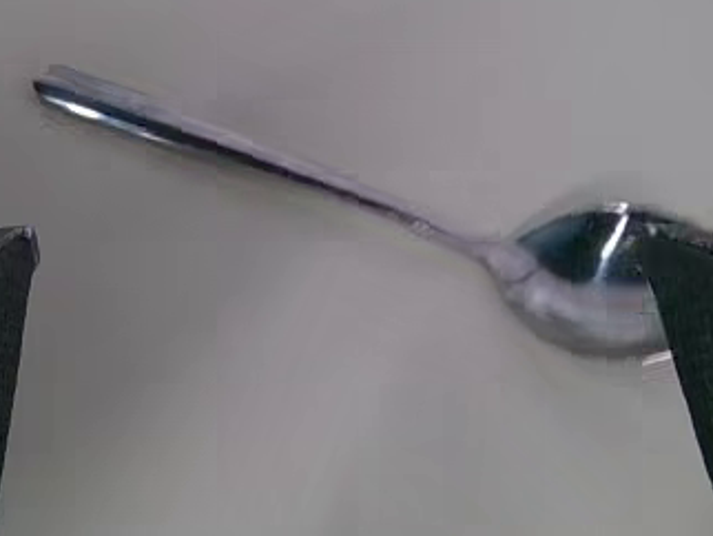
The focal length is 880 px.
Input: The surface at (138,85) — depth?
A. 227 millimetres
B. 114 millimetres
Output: A
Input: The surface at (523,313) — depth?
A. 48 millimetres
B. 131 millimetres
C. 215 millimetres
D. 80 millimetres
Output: C
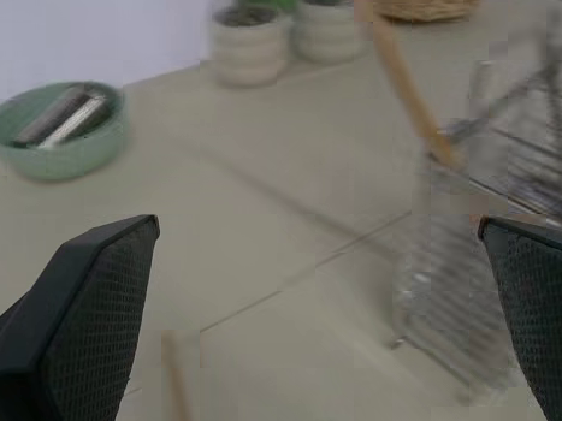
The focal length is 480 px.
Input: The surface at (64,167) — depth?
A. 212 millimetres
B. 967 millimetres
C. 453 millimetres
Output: C
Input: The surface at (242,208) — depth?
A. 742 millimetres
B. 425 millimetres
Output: B
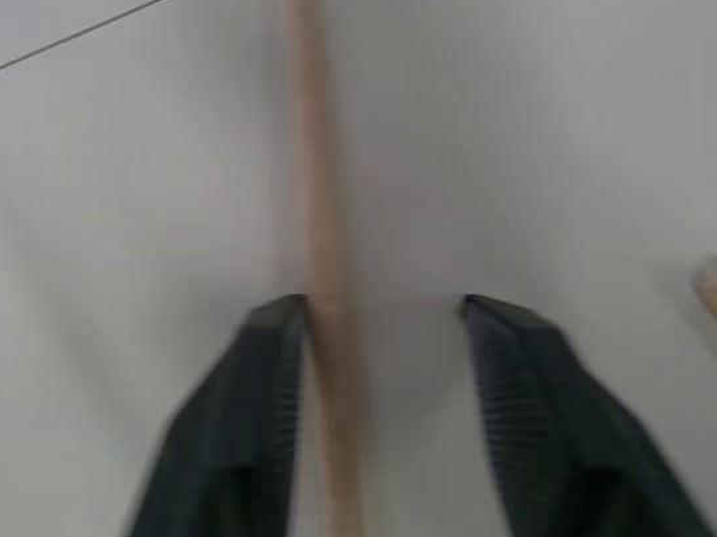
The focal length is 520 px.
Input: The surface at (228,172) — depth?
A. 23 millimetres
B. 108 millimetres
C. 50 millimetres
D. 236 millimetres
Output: B
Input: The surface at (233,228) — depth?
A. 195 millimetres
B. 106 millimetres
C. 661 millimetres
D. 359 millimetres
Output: B
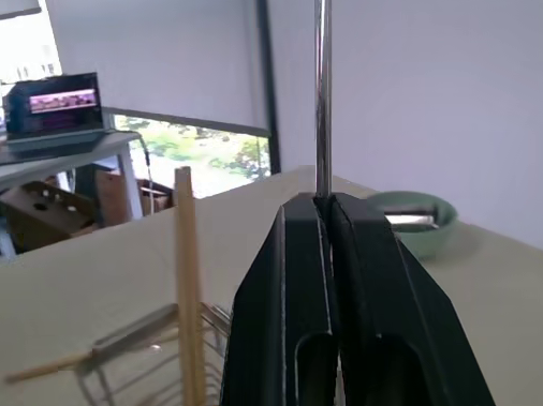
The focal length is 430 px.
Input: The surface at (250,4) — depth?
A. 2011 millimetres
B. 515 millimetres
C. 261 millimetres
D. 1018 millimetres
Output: D
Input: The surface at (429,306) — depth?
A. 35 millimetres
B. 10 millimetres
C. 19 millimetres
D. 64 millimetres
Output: D
